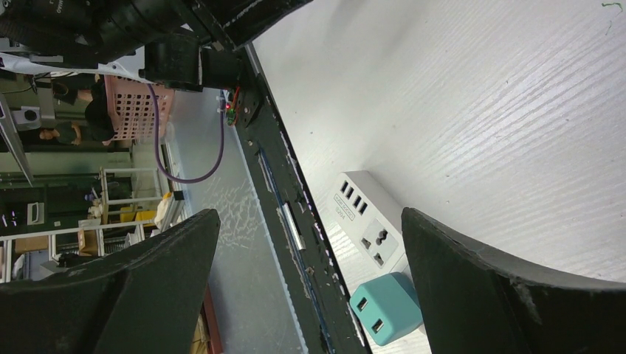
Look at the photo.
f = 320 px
Looking at this photo, would you say the surface at (231, 143) is nearer to the camera than the surface at (343, 276)? Yes or no? -> No.
Of the surface at (274, 33) and the surface at (211, 224), is the latter farther from the camera? Yes or no? -> No.
What's the range from the camera to the surface at (71, 284)? Give it in inches. -> Roughly 2.5 inches.
